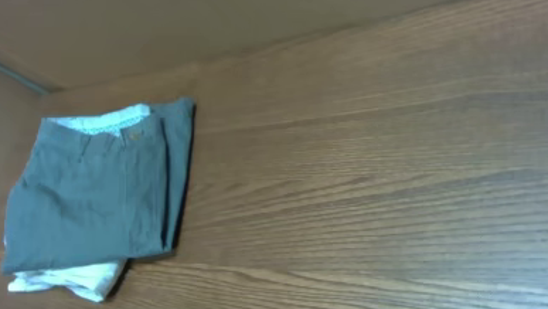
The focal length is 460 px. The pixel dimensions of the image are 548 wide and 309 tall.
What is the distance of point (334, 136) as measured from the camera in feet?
1.966

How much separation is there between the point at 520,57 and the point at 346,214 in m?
0.268

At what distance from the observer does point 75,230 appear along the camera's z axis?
2.131ft

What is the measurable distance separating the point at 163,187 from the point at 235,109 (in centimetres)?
16.5

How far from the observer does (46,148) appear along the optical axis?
0.754 metres

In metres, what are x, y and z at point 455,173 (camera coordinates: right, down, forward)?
(0.197, 0.021, 0.493)

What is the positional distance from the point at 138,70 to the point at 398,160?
0.576 meters

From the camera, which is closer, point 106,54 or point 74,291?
point 74,291

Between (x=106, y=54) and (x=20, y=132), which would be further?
(x=20, y=132)

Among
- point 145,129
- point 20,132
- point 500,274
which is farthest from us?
point 20,132

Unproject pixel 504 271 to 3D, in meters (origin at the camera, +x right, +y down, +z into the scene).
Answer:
(0.217, 0.110, 0.418)

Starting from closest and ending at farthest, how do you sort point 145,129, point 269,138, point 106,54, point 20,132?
point 269,138
point 145,129
point 106,54
point 20,132

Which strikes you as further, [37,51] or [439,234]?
[37,51]

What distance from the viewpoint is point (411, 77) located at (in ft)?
1.929

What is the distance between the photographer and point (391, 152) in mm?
546

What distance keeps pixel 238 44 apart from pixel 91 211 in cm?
35.5

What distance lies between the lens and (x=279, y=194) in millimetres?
596

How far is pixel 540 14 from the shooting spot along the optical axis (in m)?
0.541

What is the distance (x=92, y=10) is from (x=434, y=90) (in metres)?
0.554

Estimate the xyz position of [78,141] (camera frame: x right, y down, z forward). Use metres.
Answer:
(-0.320, -0.021, 0.762)

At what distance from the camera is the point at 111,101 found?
0.920 m

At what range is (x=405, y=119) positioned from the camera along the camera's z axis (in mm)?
560

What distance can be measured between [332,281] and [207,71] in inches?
18.05
